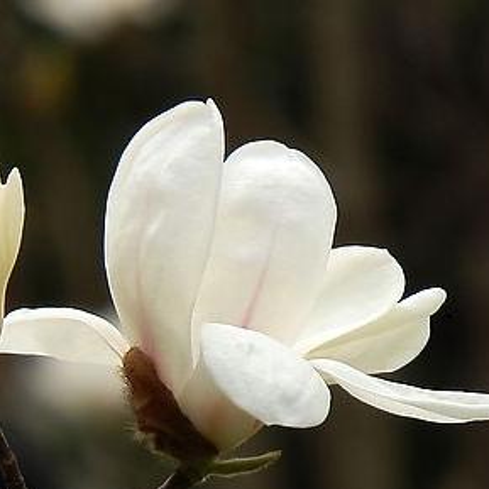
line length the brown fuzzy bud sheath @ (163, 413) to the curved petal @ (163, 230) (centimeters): 5.0
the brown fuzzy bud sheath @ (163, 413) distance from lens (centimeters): 58.2
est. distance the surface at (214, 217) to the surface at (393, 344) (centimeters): 6.2
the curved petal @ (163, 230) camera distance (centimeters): 55.5
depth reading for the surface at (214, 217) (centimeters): 55.5
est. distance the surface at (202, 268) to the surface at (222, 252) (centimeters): 1.0
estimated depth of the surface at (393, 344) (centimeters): 58.9
